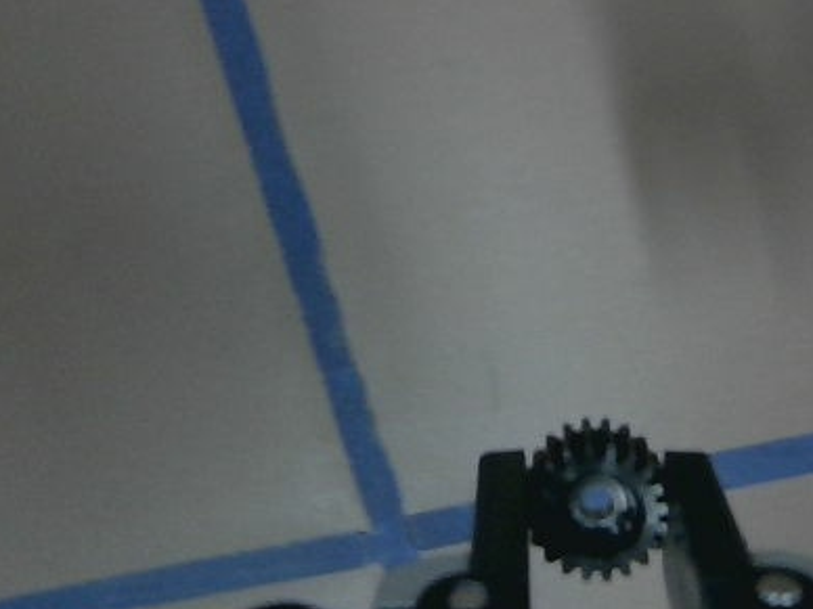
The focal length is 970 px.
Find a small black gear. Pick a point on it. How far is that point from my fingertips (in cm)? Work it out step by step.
Where the fingertips would meet: pixel (594, 516), depth ≈ 16.0 cm
Small black gear: pixel (598, 509), depth ≈ 14.6 cm
Forward = object depth - fingertip depth = 14.6 - 16.0 = -1.4 cm
Right of the fingertips ≈ 0.0 cm
Down from the fingertips ≈ -0.6 cm
Distance = √(forward² + right² + down²) = √((-1.4)² + 0.0² + (-0.6)²) = 1.5 cm
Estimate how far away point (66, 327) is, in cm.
23.4
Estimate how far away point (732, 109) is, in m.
0.212
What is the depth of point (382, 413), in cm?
23.3
